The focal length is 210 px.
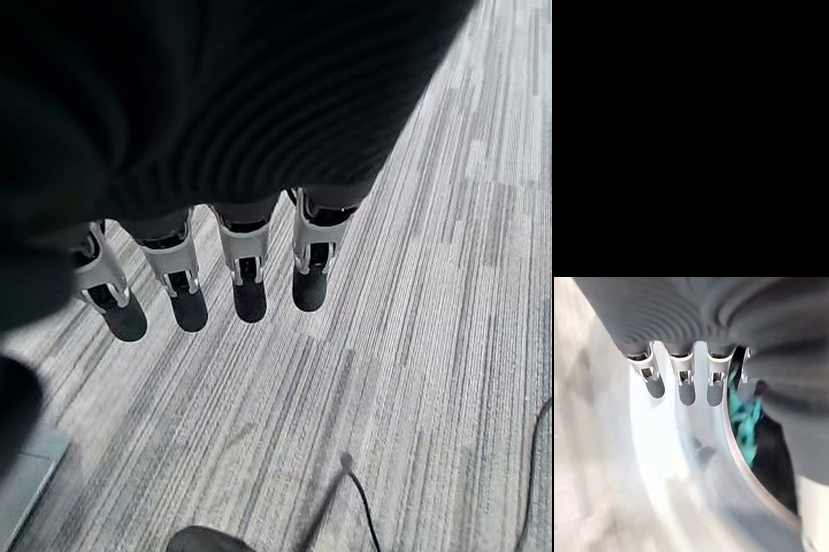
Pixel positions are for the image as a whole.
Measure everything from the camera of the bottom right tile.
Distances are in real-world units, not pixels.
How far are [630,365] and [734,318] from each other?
17.5 centimetres

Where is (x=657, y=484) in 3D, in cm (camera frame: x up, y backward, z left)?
(-6.9, -20.2, 3.4)

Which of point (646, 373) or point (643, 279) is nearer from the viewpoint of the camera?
point (643, 279)

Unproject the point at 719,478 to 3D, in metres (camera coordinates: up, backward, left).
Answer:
(-0.064, -0.201, -0.027)

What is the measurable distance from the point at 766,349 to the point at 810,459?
3.8 centimetres

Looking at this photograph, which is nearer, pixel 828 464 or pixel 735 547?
pixel 828 464

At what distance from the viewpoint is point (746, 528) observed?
177 mm

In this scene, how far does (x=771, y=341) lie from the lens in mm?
61

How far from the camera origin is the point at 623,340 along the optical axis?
9.2cm

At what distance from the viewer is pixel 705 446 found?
0.21 metres

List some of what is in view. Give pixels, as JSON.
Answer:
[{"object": "laundry", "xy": [748, 433]}]

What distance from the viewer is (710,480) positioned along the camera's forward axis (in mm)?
200

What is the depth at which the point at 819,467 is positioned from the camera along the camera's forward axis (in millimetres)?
64

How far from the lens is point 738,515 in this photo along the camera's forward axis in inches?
7.36

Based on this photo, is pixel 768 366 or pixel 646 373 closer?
pixel 768 366

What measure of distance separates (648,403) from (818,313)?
0.17 m

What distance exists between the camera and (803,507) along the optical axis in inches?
2.90

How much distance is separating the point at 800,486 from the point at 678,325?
73 mm
